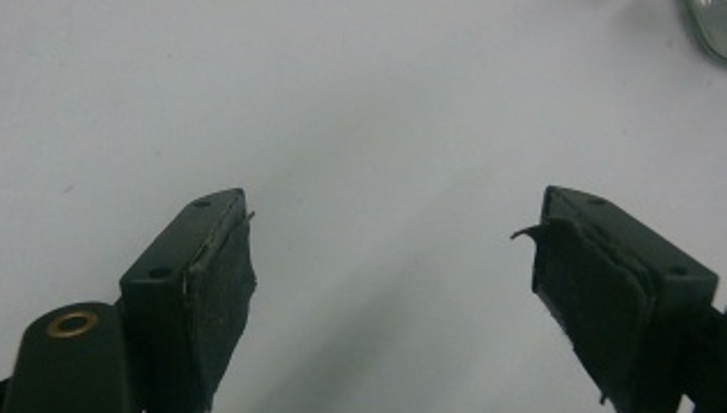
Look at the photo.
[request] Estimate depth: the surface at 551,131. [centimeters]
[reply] ~18.8 cm
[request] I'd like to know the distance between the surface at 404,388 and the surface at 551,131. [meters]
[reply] ~0.109 m
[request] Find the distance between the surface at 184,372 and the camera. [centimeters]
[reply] ~7.2 cm
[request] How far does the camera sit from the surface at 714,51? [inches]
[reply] ~8.4 in
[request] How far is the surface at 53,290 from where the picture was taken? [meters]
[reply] ~0.144 m
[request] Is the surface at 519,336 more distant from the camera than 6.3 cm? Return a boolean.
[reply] true
